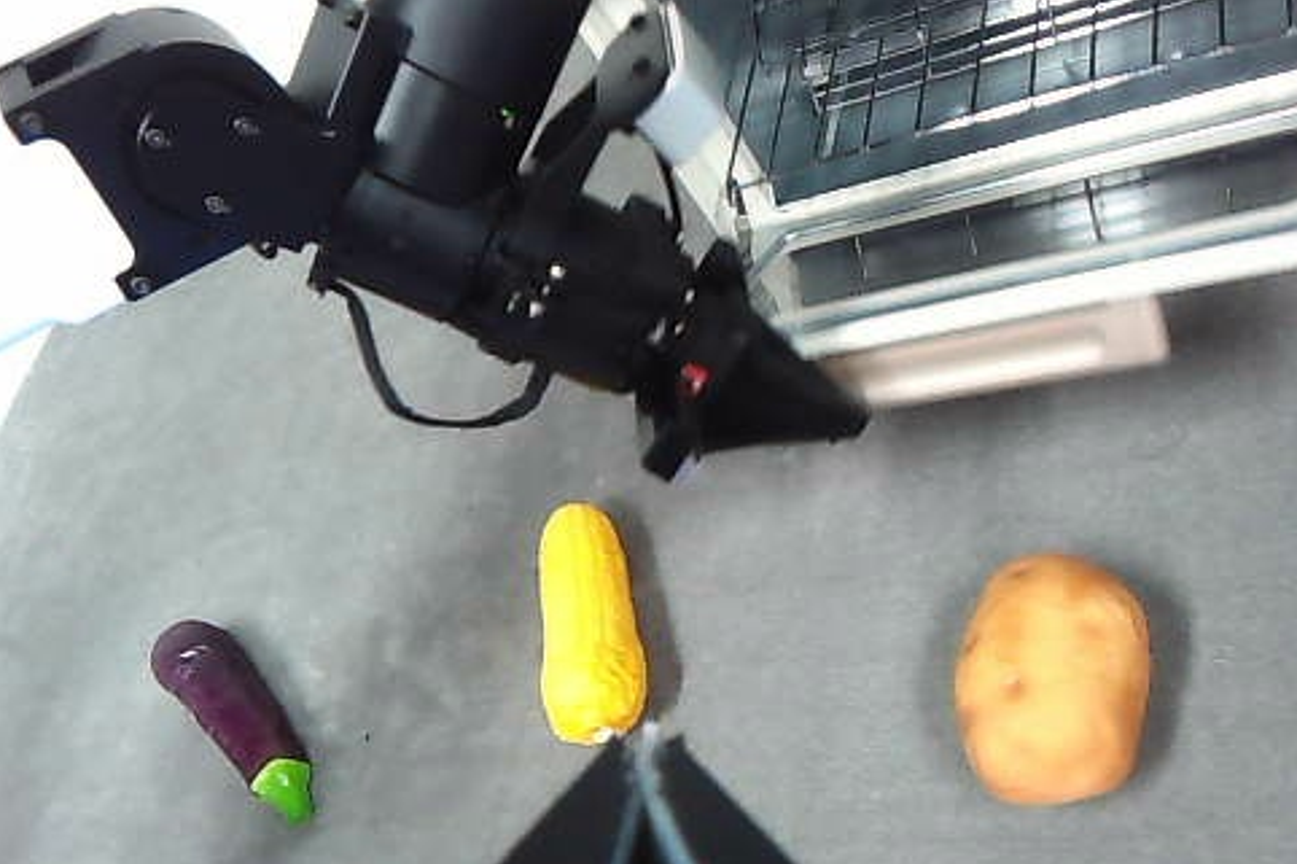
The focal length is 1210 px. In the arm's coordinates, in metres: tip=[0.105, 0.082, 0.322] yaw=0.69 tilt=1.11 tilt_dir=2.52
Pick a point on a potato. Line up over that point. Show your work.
Potato: at (1053, 668)
Spot straight below the gripper: below the picture
Offset right in the picture ≈ 0.016 m
Offset up in the picture ≈ 0.149 m
Picture right, in the arm's axes = (cos(yaw), sin(yaw)) = (cos(0.69), sin(0.69)) = (0.771, 0.637)
Picture up, in the arm's axes = (-sin(yaw), cos(yaw)) = (-0.637, 0.771)
Move = offset right × picture right + offset up × picture up = 0.016 × (0.771, 0.637) + 0.149 × (-0.637, 0.771) = (-0.083, 0.125) m
New position = tip + move = (0.105, 0.082) + (-0.083, 0.125) = (0.022, 0.207) m
Length of the move = √((-0.083)² + 0.125²) = 0.150 m
Already lined up (within 0.02 m)? 0.150 ≥ 0.02, so no
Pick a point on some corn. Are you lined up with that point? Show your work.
Corn: at (593, 655)
Spot straight below the gripper: below the picture
Offset right in the picture ≈ -0.168 m
Offset up in the picture ≈ 0.218 m
Picture right, in the arm's axes = (cos(yaw), sin(yaw)) = (cos(0.69), sin(0.69)) = (0.771, 0.637)
Picture up, in the arm's axes = (-sin(yaw), cos(yaw)) = (-0.637, 0.771)
Move = offset right × picture right + offset up × picture up = -0.168 × (0.771, 0.637) + 0.218 × (-0.637, 0.771) = (-0.268, 0.061) m
New position = tip + move = (0.105, 0.082) + (-0.268, 0.061) = (-0.163, 0.143) m
Length of the move = √((-0.268)² + 0.061²) = 0.275 m
Lined up (within 0.02 m)? 0.275 ≥ 0.02, so no
